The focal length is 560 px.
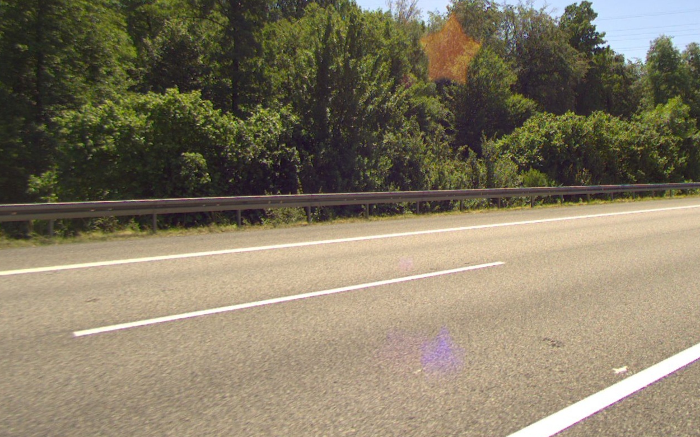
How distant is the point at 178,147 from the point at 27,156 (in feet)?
46.7

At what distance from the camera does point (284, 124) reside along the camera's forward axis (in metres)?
20.7

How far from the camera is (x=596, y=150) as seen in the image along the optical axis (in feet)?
95.6

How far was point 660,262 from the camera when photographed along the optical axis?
322 inches

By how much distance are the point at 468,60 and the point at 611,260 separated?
1754 inches

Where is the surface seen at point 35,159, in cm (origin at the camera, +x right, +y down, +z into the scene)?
(-1562, -291, 2928)

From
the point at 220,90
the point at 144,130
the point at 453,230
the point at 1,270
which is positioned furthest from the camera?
the point at 220,90

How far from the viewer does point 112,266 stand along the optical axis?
8640 mm

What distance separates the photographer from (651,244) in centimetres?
1015

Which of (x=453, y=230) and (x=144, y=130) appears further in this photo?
(x=144, y=130)

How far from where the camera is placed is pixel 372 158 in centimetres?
2140

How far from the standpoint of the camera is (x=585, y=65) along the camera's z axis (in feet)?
204

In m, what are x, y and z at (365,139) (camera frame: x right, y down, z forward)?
(0.65, -3.00, 21.72)

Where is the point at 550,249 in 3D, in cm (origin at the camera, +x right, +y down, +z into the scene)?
(354, 54, 958)

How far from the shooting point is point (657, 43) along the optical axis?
229 ft

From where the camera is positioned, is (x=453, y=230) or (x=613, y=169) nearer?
(x=453, y=230)

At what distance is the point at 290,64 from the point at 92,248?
1261 centimetres

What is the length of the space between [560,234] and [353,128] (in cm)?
1128

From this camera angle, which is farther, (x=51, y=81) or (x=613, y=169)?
(x=51, y=81)

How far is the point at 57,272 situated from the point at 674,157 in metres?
37.4

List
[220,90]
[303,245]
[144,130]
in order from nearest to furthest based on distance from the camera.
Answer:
[303,245] < [144,130] < [220,90]

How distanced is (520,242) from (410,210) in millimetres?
9133

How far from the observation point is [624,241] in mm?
10551
